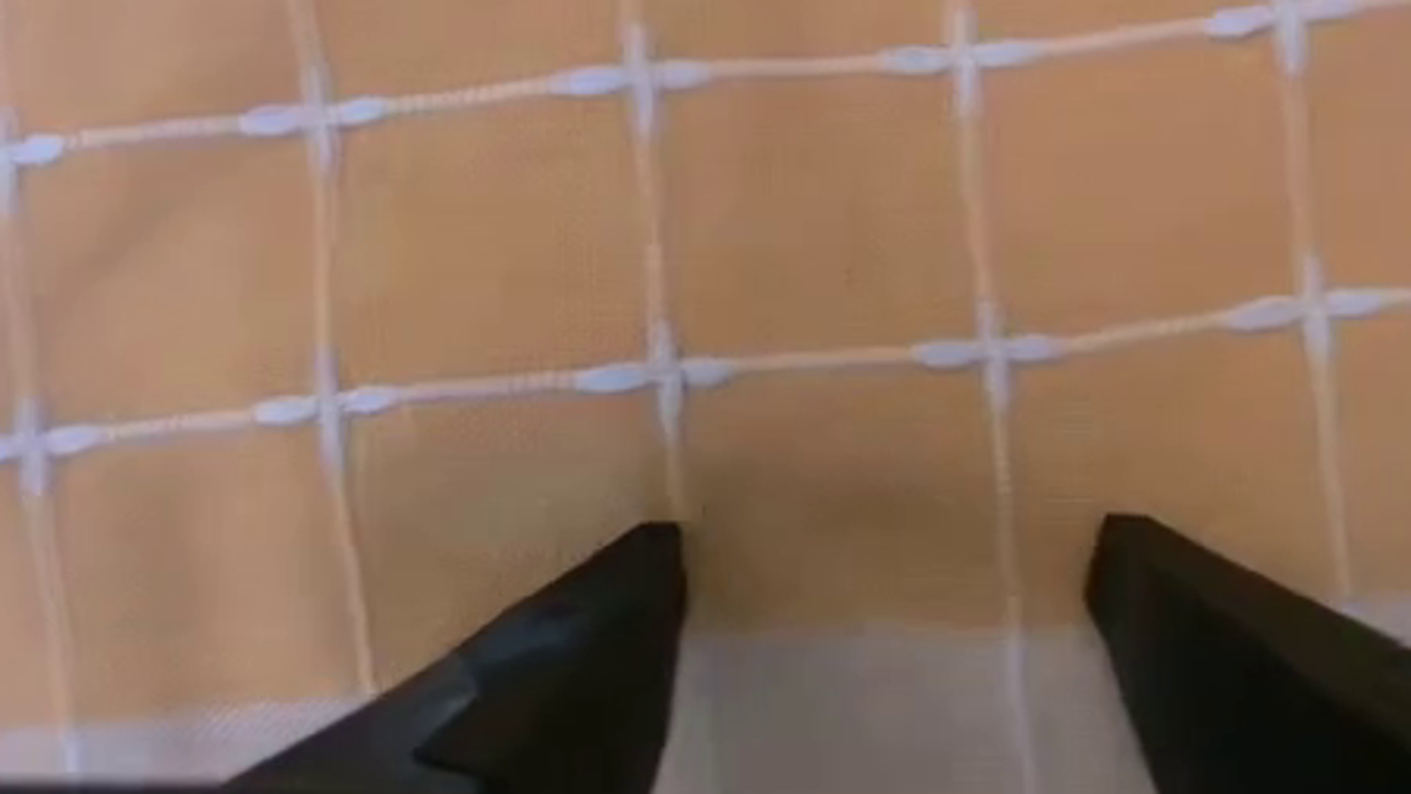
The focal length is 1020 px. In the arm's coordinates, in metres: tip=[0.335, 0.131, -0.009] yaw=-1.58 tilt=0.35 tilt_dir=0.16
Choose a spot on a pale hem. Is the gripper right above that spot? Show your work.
Pale hem: at (866, 692)
Where the gripper would land: (896, 583)
Gap right in the image ≈ -0.003 m
Gap up in the image ≈ -0.012 m
Image right, in the arm's axes = (cos(yaw), sin(yaw)) = (cos(-1.58), sin(-1.58)) = (-0.009, -1.000)
Image up, in the arm's axes = (-sin(yaw), cos(yaw)) = (1.000, -0.009)
Move = gap right × image right + gap up × image up = -0.003 × (-0.009, -1.000) + (-0.012) × (1.000, -0.009) = (-0.012, 0.003) m
Goal = tip + move = (0.335, 0.131) + (-0.012, 0.003) = (0.323, 0.134) m
Length of the move = √((-0.012)² + 0.003²) = 0.012 m
Lined up (within 0.02 m)? 0.012 < 0.02, so yes
